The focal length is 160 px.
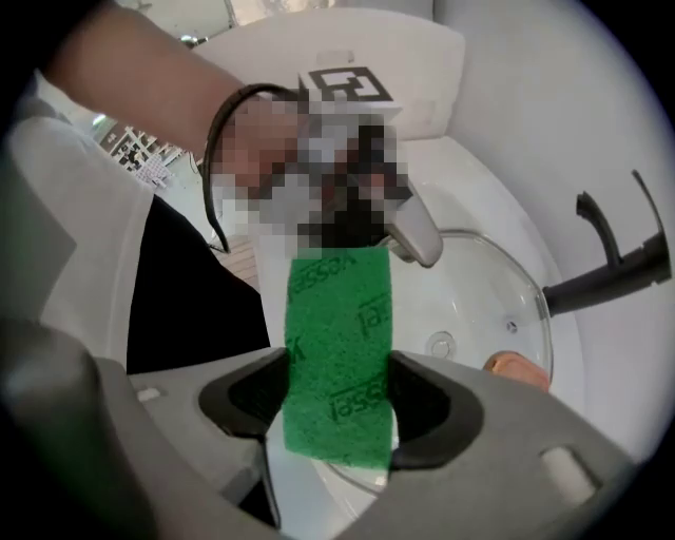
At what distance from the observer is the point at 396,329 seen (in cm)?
26.4

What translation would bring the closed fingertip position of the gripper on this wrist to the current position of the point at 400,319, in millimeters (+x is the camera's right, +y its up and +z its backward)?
(120, -35, -163)

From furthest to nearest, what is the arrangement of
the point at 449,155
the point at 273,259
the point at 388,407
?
the point at 449,155 > the point at 273,259 > the point at 388,407

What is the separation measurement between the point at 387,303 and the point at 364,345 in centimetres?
3.2

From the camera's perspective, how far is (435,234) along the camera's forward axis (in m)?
0.11

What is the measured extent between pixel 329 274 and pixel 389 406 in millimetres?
105

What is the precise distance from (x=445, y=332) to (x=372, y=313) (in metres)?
0.24

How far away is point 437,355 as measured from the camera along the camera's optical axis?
0.760 feet

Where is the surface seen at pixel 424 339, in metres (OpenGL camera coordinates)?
(0.154, -0.122, -0.248)

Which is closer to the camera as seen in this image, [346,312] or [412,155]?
[346,312]

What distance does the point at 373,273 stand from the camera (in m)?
0.10

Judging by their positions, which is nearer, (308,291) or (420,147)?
(308,291)

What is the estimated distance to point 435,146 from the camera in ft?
0.80

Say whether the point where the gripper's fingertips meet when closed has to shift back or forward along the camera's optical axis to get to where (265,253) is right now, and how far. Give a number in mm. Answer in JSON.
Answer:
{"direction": "forward", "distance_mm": 68}

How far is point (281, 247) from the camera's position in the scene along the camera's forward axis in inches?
6.98

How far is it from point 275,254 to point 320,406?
6.01 inches

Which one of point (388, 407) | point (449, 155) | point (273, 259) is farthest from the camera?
point (449, 155)

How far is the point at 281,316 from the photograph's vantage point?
14.8cm

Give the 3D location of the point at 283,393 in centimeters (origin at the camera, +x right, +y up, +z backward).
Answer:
(-3.9, -9.0, -9.5)

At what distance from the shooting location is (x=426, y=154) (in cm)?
23.6

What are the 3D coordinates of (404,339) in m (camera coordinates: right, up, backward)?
(0.119, -0.122, -0.256)

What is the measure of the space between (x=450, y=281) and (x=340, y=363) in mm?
259

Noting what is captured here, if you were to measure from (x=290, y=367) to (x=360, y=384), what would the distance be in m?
0.05

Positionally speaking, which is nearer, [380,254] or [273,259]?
[380,254]

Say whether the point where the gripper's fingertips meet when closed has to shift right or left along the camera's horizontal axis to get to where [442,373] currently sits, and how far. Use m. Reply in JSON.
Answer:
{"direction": "right", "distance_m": 0.058}

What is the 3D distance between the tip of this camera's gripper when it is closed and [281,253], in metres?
0.11

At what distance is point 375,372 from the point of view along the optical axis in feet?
0.31
